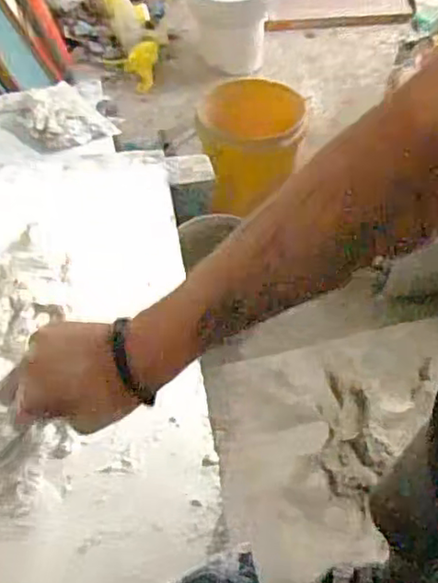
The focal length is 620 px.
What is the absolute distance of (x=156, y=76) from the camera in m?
2.40

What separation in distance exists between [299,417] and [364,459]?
0.19 metres

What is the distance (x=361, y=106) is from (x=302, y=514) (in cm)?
148.7

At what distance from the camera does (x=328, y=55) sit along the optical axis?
2.34m

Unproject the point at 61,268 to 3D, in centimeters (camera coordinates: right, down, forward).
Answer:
(-14.9, -2.0, 58.4)

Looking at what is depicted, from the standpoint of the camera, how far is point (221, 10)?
7.726 ft

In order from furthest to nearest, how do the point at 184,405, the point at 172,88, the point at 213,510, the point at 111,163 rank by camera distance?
the point at 172,88 > the point at 111,163 > the point at 184,405 > the point at 213,510

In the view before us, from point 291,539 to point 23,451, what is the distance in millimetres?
914

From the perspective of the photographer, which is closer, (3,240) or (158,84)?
(3,240)

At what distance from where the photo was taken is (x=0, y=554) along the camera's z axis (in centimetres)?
43.9

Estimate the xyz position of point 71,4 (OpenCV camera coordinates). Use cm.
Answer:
(-56.1, -108.5, 240.9)

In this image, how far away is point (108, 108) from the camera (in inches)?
34.07

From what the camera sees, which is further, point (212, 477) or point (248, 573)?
point (212, 477)

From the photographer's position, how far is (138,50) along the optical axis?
7.985 feet

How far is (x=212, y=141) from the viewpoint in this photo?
1.55 m

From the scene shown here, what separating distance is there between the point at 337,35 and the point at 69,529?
93.15 inches

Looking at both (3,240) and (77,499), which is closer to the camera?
(77,499)

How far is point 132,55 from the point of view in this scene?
2.43 meters

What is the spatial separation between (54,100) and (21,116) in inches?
1.98

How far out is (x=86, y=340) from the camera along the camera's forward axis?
0.43m

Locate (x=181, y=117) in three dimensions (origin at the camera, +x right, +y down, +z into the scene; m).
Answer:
(-0.137, -0.632, 2.304)

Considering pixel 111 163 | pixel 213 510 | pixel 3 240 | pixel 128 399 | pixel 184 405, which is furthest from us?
pixel 111 163

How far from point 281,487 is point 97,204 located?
84.9 centimetres
